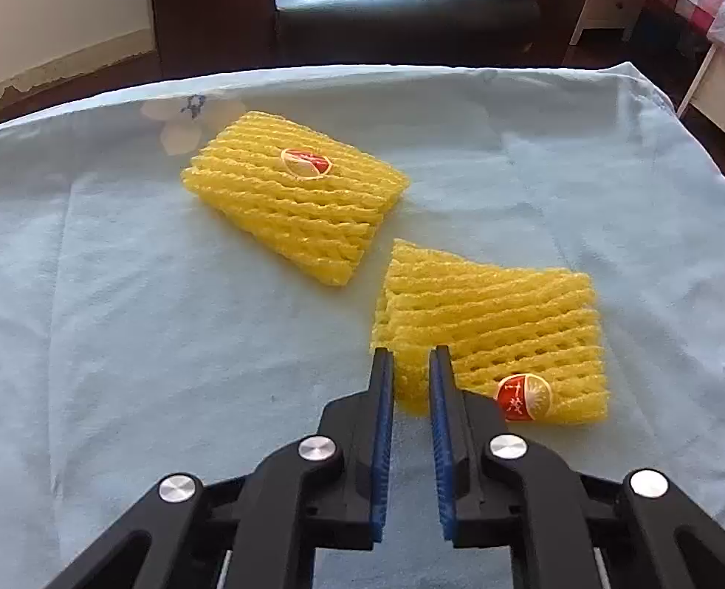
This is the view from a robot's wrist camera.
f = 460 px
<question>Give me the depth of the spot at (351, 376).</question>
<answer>Around 14.1cm.</answer>
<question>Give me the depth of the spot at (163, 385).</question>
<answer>Around 13.3cm.</answer>
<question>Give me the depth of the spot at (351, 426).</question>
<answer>Around 9.1cm.</answer>
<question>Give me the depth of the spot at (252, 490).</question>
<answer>Around 7.0cm.</answer>
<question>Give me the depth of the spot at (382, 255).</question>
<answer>Around 16.7cm.</answer>
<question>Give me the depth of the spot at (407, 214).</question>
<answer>Around 17.9cm.</answer>
